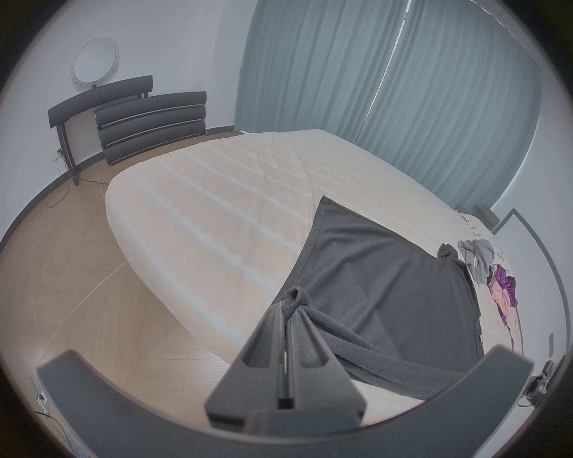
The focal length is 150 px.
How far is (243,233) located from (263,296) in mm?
103

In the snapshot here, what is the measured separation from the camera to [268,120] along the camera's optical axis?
1.710 metres

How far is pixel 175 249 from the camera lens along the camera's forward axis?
0.195m

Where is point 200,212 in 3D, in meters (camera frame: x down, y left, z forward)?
(-0.028, 0.149, 0.248)

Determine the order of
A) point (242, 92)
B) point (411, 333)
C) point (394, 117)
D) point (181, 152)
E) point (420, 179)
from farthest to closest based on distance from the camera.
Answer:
point (242, 92) > point (420, 179) > point (394, 117) > point (181, 152) > point (411, 333)

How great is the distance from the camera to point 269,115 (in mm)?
1661

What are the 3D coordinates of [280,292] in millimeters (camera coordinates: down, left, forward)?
(84, 8, 195)

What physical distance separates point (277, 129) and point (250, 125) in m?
0.471

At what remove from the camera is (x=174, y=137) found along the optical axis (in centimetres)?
134.1

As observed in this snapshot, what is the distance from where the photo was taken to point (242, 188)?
0.322m

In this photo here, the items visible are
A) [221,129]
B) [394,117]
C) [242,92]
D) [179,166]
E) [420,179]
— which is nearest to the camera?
[179,166]

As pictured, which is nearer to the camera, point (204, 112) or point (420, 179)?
point (420, 179)

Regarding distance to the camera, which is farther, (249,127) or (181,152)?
(249,127)

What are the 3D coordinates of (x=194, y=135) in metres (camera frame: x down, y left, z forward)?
(-1.156, 1.140, 1.562)

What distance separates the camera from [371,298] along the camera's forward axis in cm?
21.0

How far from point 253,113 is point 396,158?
180.8 cm

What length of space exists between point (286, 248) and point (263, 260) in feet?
0.150

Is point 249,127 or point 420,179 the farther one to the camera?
point 249,127

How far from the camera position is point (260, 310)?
0.573 feet

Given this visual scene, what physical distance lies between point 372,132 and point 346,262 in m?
1.549

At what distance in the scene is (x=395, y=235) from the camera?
0.344 metres

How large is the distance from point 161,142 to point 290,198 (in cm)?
183.8

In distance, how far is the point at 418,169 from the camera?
1.152 meters
